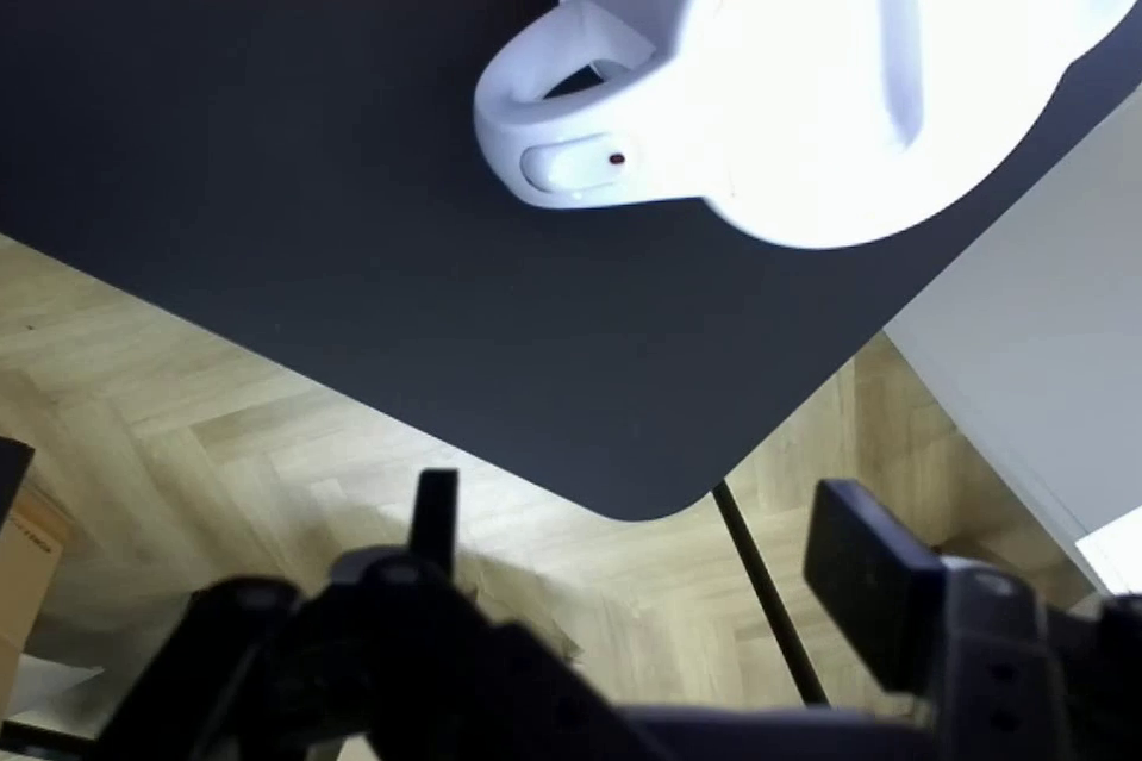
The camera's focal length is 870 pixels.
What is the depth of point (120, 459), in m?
1.478
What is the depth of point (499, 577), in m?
1.751
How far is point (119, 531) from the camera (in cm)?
157.6
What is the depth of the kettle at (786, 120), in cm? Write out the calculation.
Real span ≈ 17.8 cm
Endpoints: (473, 120), (1036, 120)
Apparent span = 1036 − 473 = 563 px
Distance = focal length × real span ÷ apparent span = 870 × 17.8 ÷ 563 = 27.5 cm
